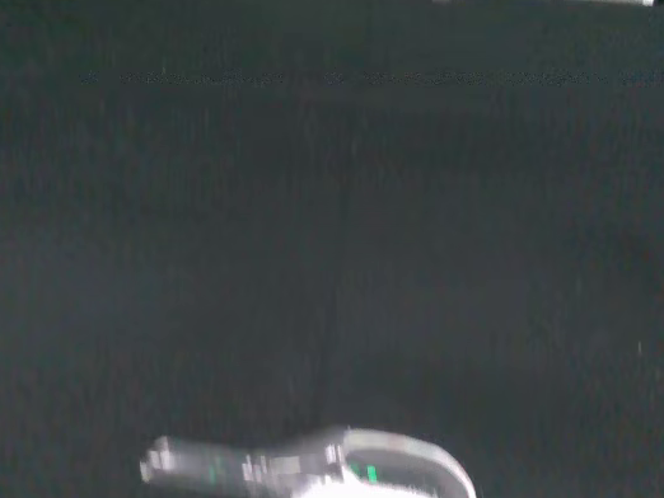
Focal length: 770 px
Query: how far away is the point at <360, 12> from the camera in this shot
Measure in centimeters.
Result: 73.2 cm
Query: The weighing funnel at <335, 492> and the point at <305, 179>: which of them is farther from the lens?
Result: the point at <305, 179>
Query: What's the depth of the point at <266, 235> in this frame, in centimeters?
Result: 40.3 cm
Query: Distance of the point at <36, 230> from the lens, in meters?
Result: 0.395 m
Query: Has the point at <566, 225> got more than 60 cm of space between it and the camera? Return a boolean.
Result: false
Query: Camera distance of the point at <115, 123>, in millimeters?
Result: 504 mm
